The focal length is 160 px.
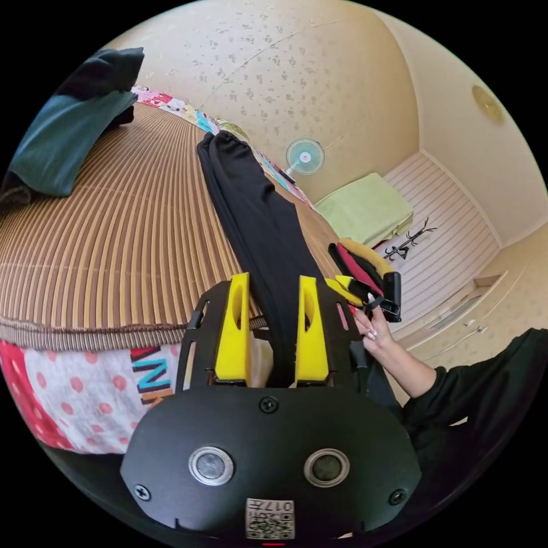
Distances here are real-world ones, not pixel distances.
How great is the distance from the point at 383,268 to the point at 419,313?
2294 millimetres

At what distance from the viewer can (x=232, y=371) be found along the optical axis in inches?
2.44

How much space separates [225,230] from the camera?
252mm

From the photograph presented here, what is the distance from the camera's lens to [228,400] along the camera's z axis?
4.6cm

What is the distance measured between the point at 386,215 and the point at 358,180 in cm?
75.9

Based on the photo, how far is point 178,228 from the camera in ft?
0.570

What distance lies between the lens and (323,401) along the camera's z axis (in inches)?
1.83

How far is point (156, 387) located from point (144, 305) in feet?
0.212

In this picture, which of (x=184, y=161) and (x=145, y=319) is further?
(x=184, y=161)

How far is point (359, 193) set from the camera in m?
2.122

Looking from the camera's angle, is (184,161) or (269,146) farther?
(269,146)

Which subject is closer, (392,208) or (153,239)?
(153,239)

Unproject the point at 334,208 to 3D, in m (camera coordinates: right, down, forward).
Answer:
(0.909, -1.102, 2.260)

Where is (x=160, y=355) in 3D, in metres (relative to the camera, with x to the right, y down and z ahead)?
(-0.090, 0.059, 0.099)

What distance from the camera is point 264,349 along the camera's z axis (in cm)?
18.1

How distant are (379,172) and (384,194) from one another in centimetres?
61.0

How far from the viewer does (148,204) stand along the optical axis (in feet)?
0.497
